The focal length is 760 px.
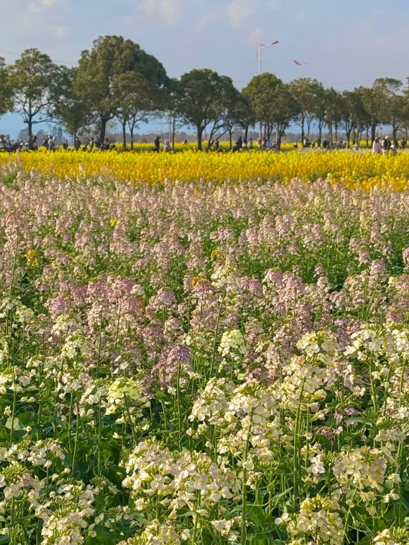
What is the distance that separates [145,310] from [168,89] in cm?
6993

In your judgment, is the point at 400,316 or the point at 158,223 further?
the point at 158,223

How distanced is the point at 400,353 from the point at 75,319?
2.49 meters

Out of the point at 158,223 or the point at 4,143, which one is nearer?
the point at 158,223

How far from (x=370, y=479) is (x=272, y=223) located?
27.3 ft

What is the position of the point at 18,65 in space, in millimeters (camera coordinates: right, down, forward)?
(-17012, -18950, 68727)

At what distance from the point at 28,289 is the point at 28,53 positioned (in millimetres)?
63724

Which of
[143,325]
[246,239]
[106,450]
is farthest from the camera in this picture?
[246,239]

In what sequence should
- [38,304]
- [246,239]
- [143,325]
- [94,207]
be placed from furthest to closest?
[94,207] → [246,239] → [38,304] → [143,325]

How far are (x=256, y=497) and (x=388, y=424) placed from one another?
29.9 inches

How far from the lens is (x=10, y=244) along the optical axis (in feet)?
29.7

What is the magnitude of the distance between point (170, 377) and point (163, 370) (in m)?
0.15

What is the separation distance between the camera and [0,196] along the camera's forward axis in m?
15.2

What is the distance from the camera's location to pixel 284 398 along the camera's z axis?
348 cm

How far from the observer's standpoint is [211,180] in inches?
782

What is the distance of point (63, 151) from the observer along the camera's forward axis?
3651 cm

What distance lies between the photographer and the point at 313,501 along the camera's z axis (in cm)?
280

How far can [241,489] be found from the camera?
324cm

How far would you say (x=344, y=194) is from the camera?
1413 cm

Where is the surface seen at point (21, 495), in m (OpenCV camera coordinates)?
(-0.76, 0.93, 3.17)

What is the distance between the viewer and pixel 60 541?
2467 millimetres

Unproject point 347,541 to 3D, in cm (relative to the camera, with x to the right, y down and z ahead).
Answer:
(70, 131, 374)
